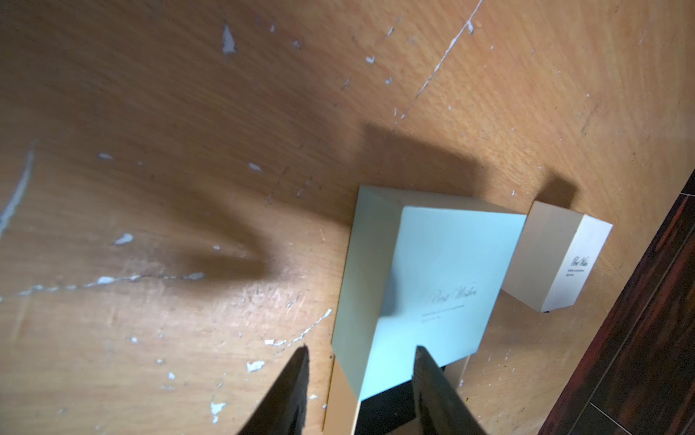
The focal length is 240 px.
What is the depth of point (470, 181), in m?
0.162
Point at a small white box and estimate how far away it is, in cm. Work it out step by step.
Pixel: (563, 236)
Endpoints: (536, 310), (573, 211)
Size in the image = sqrt((573 - 536)^2 + (310 - 211)^2) = 106 px
Actual size: about 8.0 cm
Depth = focal length * actual size / size in the image = 240 * 8.0 / 106 = 18.1 cm
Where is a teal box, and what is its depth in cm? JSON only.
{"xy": [430, 249], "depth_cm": 10.8}
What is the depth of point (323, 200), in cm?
11.5
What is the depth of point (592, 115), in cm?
21.4
